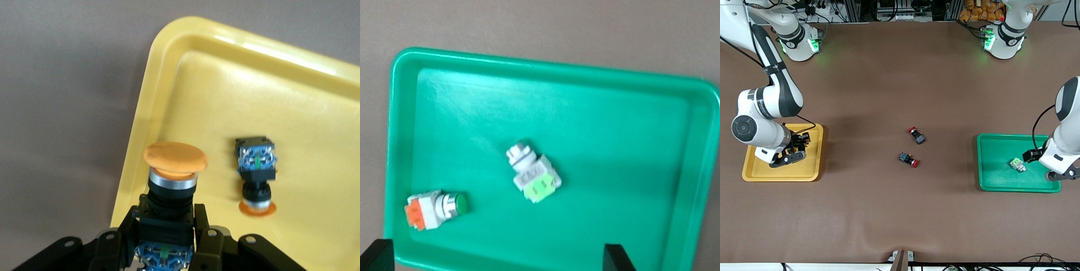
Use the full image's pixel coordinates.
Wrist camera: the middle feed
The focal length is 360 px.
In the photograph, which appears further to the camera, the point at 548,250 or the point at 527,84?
the point at 548,250

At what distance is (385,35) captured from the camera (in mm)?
389

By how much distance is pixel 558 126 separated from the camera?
382 millimetres

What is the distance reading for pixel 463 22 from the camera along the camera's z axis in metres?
0.375

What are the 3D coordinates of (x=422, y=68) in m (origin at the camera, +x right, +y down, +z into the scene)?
(-0.131, -0.075, 0.388)

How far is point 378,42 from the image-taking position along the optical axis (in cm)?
39.1

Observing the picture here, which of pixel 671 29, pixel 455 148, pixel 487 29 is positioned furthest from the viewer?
pixel 455 148

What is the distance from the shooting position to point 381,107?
15.93 inches

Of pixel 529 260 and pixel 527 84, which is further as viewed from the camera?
pixel 529 260

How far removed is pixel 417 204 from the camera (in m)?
0.388

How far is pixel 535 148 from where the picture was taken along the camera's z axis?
1.278ft

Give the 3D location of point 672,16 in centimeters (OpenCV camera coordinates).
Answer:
(12.8, -11.6, 34.8)

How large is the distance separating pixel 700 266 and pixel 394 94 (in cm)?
37.6

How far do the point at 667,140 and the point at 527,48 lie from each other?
6.74 inches

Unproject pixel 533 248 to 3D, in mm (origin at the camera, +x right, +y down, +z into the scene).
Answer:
(-8, 130, 411)

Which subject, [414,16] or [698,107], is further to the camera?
[414,16]

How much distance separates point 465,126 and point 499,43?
99mm

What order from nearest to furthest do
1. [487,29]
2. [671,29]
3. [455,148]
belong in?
1. [671,29]
2. [487,29]
3. [455,148]

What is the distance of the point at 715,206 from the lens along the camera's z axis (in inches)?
14.77

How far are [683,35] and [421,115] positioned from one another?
290 mm

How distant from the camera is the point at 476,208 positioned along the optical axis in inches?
16.22

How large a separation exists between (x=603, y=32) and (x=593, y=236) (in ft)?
0.717

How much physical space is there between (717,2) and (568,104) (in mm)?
170
